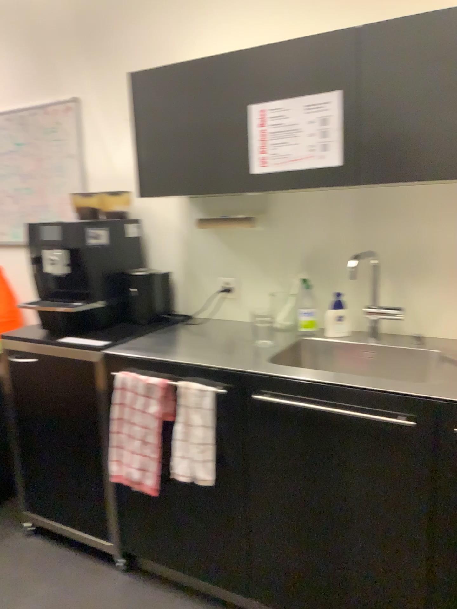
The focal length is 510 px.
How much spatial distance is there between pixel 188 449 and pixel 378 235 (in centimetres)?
101

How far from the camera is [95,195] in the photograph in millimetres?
2357

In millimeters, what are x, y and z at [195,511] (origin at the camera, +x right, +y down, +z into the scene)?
(-110, 728, 1738)

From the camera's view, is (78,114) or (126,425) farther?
(78,114)

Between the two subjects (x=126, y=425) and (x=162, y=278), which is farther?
(x=162, y=278)

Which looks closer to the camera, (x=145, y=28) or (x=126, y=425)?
(x=126, y=425)

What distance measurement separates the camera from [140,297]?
7.04 feet

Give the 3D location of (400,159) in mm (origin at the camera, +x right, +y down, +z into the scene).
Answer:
(494, -397, 1463)

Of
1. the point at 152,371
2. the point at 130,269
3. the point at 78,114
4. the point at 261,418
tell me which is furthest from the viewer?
the point at 78,114

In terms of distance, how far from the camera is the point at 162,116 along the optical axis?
179 centimetres

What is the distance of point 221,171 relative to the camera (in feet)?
5.76

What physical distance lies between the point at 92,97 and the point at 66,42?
306mm

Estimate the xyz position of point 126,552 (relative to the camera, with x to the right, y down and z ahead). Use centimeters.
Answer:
(-39, 99, 198)

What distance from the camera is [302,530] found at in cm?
154

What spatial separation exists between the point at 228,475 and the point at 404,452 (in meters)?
0.56

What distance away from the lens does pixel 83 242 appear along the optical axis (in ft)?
6.84

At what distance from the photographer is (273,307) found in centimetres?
213

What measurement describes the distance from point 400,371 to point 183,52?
4.99ft

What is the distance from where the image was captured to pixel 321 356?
1827mm

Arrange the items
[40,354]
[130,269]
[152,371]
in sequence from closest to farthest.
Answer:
[152,371], [40,354], [130,269]

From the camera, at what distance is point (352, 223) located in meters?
1.91

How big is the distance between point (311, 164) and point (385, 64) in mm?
337

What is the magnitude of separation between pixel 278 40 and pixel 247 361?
3.87ft
